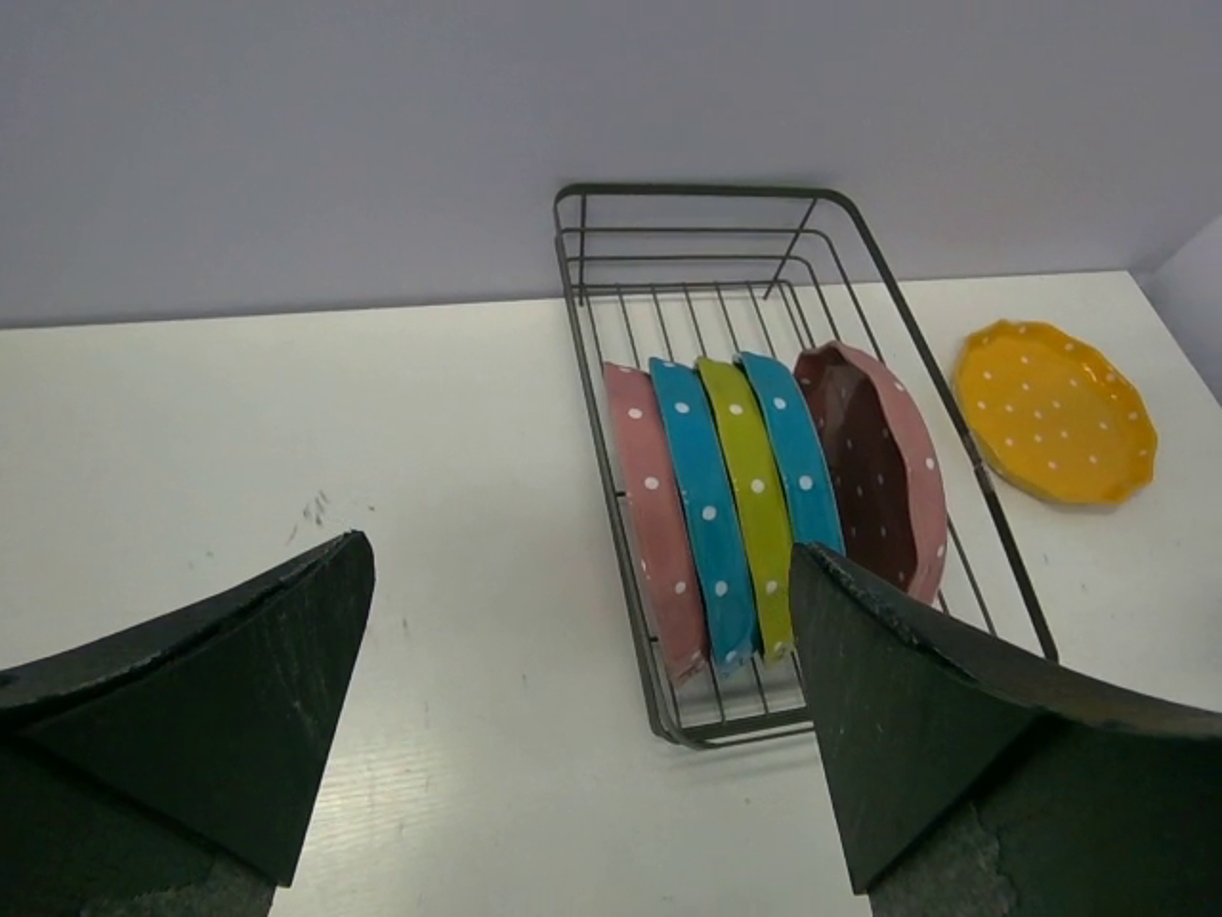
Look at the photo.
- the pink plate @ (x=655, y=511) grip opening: 2.4 cm
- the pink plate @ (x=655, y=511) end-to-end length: 16.7 cm
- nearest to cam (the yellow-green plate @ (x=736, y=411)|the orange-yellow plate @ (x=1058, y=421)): the yellow-green plate
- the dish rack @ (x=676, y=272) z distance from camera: 64.4 cm
